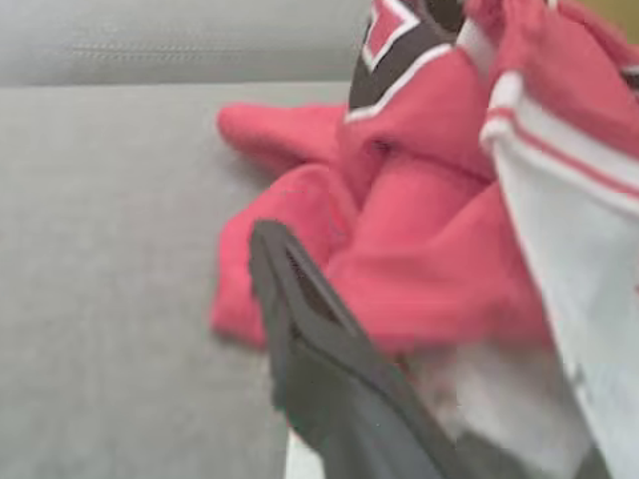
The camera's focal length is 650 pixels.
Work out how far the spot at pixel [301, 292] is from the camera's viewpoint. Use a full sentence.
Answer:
The depth of the spot at pixel [301, 292] is 9.4 cm.
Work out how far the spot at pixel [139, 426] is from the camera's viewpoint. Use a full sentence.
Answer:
The depth of the spot at pixel [139, 426] is 16.1 cm.
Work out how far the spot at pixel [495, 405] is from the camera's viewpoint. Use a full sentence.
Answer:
The depth of the spot at pixel [495, 405] is 18.0 cm.
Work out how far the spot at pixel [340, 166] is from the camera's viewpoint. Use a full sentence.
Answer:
The depth of the spot at pixel [340, 166] is 22.1 cm.
